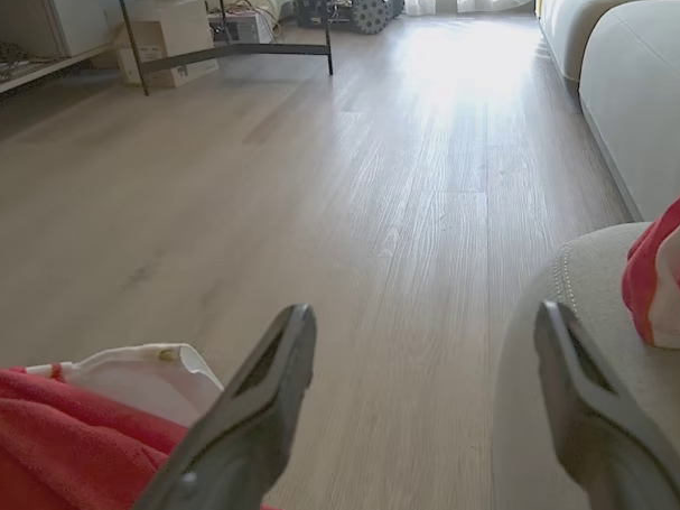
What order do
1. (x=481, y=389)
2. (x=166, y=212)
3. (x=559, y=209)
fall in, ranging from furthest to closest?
(x=166, y=212)
(x=559, y=209)
(x=481, y=389)

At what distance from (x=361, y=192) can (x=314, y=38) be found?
205.3 cm

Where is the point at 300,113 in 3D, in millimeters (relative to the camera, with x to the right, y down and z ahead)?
(-132, -486, 1945)

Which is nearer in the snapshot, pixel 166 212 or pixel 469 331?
pixel 469 331

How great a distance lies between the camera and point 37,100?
95.32 inches

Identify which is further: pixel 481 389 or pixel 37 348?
pixel 37 348

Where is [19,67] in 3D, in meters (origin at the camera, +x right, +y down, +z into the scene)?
(-1.101, -0.651, 2.058)

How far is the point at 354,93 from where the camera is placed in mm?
2123

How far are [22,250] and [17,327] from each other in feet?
1.015

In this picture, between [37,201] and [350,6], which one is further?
[350,6]

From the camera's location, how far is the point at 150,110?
2.142 metres

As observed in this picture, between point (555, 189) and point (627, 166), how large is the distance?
0.277 metres

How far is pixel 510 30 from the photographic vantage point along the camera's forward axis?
2.940m

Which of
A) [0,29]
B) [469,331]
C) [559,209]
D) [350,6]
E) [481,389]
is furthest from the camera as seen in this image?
[350,6]

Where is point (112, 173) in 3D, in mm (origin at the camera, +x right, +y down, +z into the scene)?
(-623, -228, 1639)

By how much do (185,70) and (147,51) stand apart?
0.170 meters

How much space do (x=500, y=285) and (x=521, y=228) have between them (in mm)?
216

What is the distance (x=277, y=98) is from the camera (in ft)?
7.051

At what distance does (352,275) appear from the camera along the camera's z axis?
1053 mm

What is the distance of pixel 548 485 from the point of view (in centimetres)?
30.5

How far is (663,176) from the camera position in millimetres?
781

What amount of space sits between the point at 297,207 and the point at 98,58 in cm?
191.9

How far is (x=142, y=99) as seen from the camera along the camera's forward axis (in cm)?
229.7
